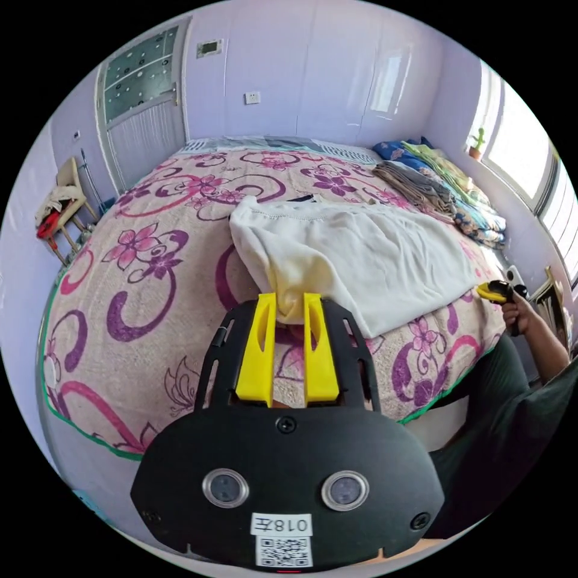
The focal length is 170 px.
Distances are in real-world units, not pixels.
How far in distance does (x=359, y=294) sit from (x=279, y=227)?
6.49 inches

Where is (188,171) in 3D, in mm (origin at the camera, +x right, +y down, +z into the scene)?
(-375, -447, 453)

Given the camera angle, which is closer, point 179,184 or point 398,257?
point 398,257

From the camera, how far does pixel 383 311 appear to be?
214mm

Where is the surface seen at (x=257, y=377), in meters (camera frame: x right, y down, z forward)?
(-0.015, 0.036, 0.067)

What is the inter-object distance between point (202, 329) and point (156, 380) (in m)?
0.082

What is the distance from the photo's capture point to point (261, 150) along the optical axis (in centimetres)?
65.8

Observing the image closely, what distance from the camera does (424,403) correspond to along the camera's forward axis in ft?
0.578

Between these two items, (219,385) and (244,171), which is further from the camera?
(244,171)

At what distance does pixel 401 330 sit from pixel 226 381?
9.74 inches

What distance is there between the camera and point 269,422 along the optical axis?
0.152 feet

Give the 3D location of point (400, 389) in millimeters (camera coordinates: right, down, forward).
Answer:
(148, 129, 177)

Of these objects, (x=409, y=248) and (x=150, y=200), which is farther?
(x=150, y=200)

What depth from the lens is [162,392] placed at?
131mm

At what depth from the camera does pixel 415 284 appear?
0.826 ft

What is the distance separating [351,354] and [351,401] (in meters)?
0.025

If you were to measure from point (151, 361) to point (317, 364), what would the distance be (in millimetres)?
190

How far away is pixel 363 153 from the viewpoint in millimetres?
990

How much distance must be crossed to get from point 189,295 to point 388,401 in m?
0.295

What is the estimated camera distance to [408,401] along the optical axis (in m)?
0.173

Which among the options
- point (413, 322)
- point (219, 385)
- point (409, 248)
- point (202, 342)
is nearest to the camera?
point (219, 385)

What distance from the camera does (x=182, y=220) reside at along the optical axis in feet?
0.975

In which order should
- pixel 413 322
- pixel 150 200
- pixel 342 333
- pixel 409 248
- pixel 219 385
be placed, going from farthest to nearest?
1. pixel 150 200
2. pixel 409 248
3. pixel 413 322
4. pixel 342 333
5. pixel 219 385
